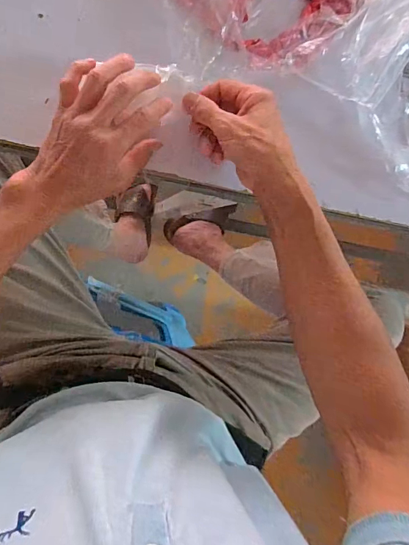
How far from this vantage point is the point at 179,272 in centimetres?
123.1

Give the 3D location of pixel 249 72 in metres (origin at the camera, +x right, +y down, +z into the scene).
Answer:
(0.051, -0.227, 0.415)

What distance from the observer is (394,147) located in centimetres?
44.8

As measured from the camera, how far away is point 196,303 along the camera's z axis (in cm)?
122.7

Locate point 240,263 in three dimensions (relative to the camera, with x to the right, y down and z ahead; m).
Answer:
(0.072, -0.027, 0.883)

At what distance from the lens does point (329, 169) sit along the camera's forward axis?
1.534ft

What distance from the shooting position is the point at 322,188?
479 millimetres

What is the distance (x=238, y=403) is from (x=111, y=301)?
44.8 centimetres

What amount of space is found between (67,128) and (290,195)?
0.21 metres

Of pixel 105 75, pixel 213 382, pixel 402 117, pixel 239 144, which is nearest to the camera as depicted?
pixel 105 75

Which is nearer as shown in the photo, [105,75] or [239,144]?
[105,75]

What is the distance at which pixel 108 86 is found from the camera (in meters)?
0.32

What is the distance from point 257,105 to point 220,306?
0.89 metres

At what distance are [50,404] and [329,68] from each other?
46.7 cm

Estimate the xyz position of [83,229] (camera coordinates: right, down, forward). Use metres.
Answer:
(-0.242, -0.087, 0.738)

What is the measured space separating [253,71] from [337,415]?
350mm

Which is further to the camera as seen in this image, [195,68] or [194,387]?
[194,387]

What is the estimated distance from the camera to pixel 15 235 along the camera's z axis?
1.090ft

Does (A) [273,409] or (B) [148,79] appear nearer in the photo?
(B) [148,79]

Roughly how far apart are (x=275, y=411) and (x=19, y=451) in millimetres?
381

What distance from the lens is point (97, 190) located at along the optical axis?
1.164ft

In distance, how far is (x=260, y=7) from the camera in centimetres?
42.3

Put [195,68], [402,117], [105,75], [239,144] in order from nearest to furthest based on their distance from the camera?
[105,75], [239,144], [195,68], [402,117]
